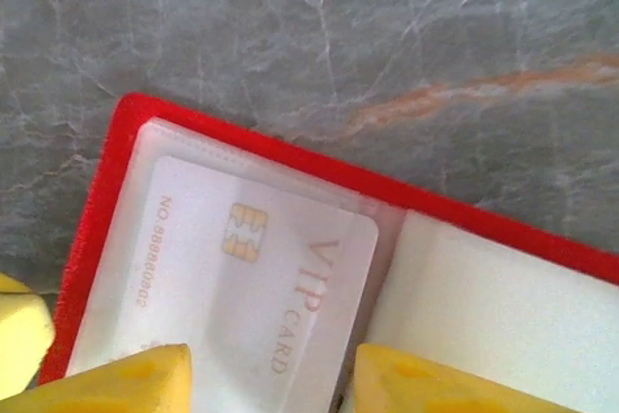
- To bring the red card holder seen at x=97, y=220 to the pale silvery credit card seen at x=241, y=286, is the motion to the right or to the left in the image?
- Right
- which way does the pale silvery credit card seen at x=241, y=286 move in the image to get to the red card holder seen at x=97, y=220, up or down?
- Up
